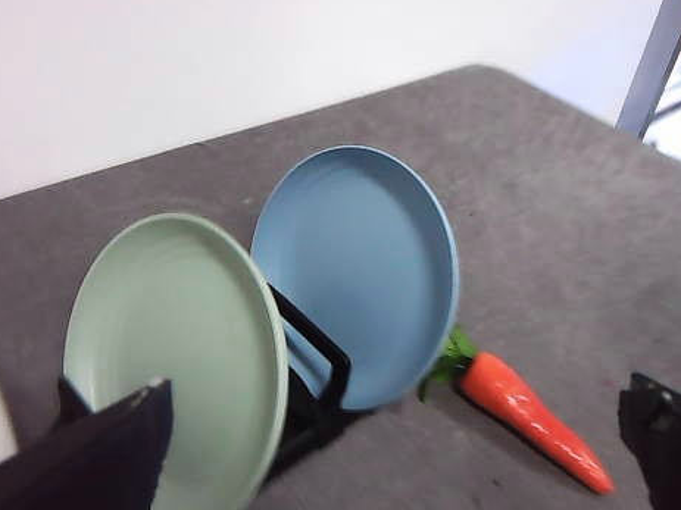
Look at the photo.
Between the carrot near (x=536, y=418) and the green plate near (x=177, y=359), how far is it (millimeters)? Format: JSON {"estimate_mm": 281}
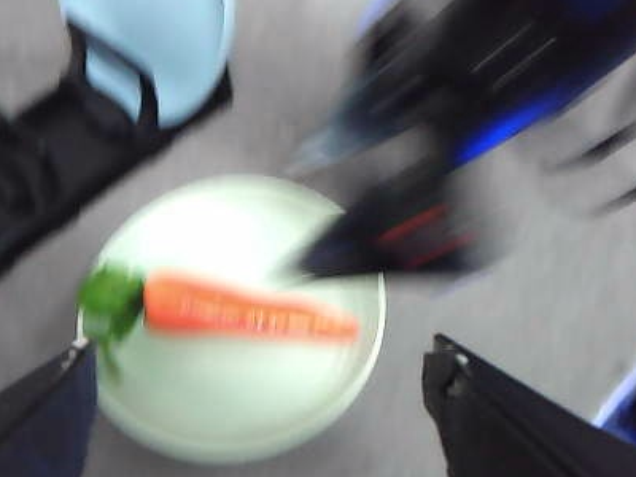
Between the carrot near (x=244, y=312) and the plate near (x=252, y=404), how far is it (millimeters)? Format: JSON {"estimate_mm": 59}
